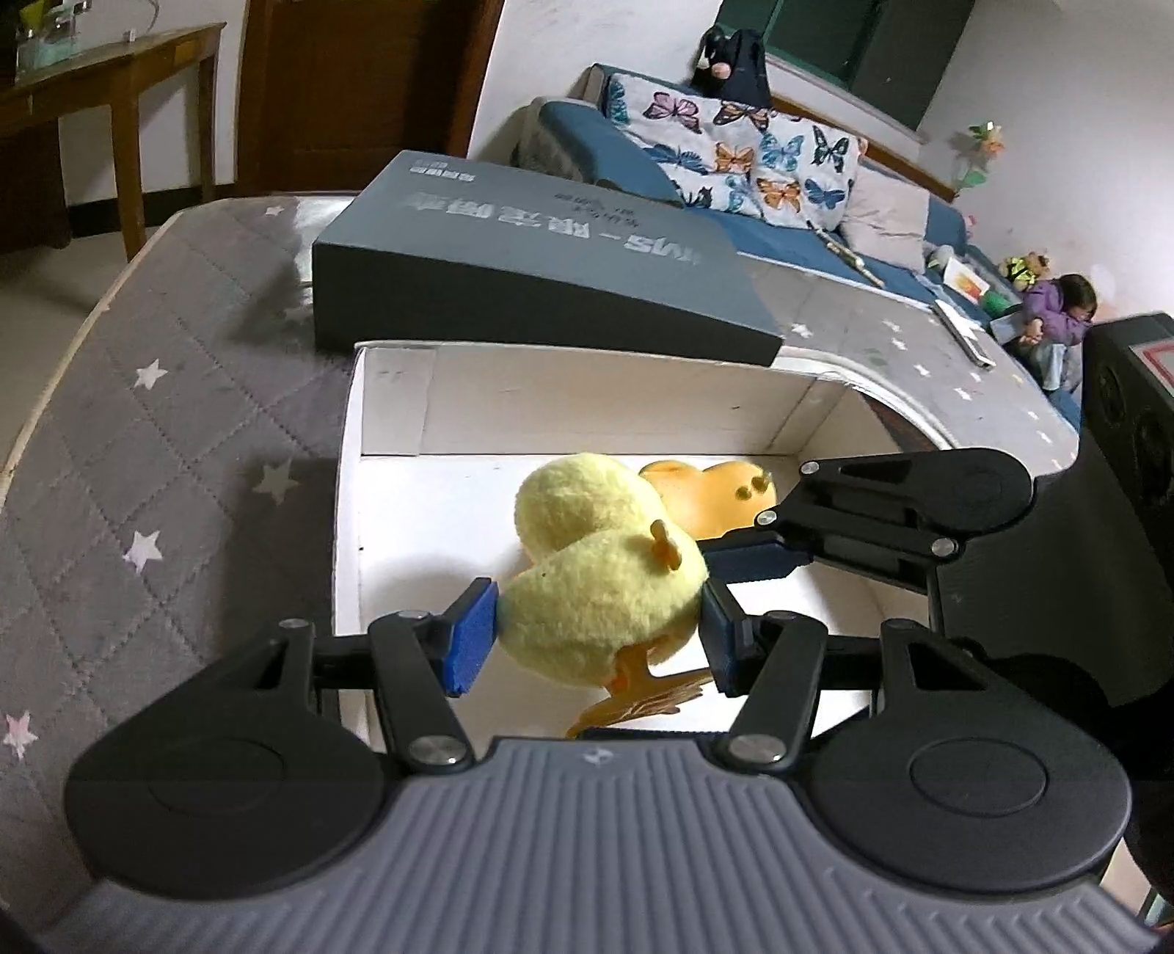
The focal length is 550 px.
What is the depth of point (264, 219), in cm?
37.8
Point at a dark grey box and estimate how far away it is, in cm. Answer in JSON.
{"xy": [446, 249], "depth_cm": 26.9}
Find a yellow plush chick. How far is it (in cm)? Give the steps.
Location: (580, 494)
Edge pixels: (514, 520), (645, 481)
Apparent size = sqrt((645 - 514)^2 + (520 - 481)^2) = 137 px
True size: about 4.4 cm
Distance = focal length * true size / apparent size = 550 * 4.4 / 137 = 17.7 cm
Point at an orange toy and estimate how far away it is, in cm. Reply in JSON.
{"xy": [711, 501], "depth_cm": 22.8}
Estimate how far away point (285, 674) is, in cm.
7.2
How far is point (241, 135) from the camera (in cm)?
133.7
